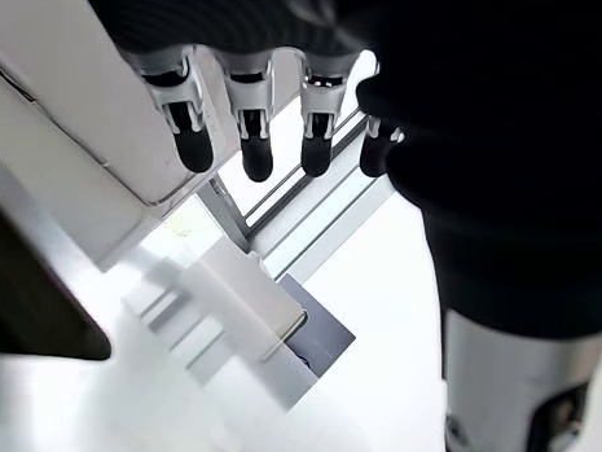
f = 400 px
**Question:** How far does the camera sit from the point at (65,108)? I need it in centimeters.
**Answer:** 57.7 cm

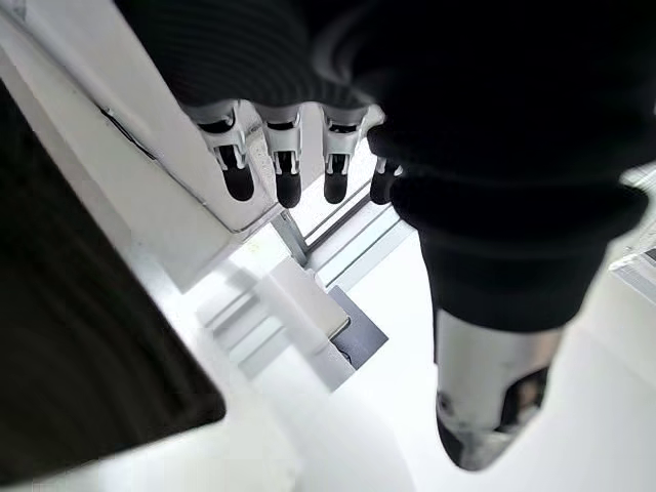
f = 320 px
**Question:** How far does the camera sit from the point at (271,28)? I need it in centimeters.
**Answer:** 5.7 cm

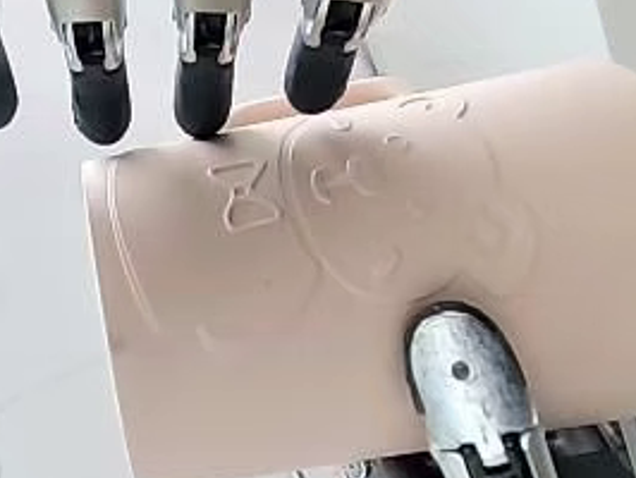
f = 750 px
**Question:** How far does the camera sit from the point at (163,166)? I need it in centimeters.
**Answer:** 18.3 cm

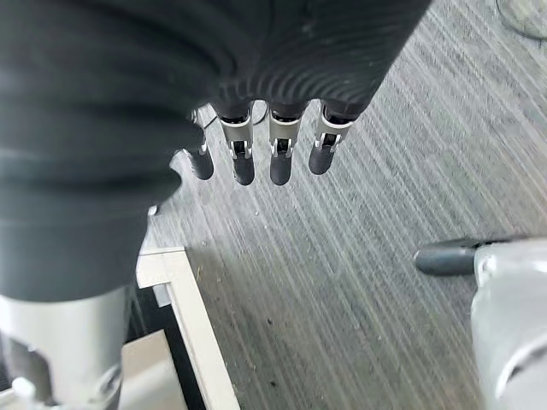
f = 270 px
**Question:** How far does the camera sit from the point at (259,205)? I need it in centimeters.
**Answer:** 77.7 cm

